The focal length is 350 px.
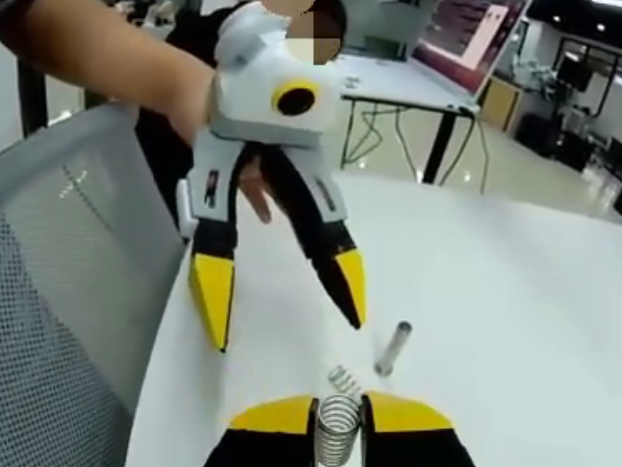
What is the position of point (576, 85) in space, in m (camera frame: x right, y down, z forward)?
(3.914, -2.260, 3.840)

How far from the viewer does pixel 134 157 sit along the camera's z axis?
31.1cm

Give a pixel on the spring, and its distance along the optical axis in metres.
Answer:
[342,432], 0.109 metres

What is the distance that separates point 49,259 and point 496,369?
39.7 cm

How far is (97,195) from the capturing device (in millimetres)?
264

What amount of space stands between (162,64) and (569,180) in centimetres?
500.1

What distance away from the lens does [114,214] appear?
0.284m

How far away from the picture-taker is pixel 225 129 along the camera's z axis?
0.203m

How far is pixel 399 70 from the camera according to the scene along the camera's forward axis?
28.74 inches

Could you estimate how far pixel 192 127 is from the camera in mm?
233

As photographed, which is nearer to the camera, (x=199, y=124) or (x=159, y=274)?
(x=199, y=124)

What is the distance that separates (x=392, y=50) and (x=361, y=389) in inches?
224.25

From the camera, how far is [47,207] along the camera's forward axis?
21.1 centimetres

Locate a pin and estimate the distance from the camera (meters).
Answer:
[396, 346], 0.255 meters

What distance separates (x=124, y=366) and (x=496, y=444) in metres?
0.316

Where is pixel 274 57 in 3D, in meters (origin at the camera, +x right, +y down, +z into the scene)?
(-0.021, -0.096, 0.175)

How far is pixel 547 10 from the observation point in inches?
156.80

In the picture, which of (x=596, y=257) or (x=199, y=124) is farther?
(x=596, y=257)

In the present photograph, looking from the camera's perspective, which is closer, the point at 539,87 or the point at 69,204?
the point at 69,204
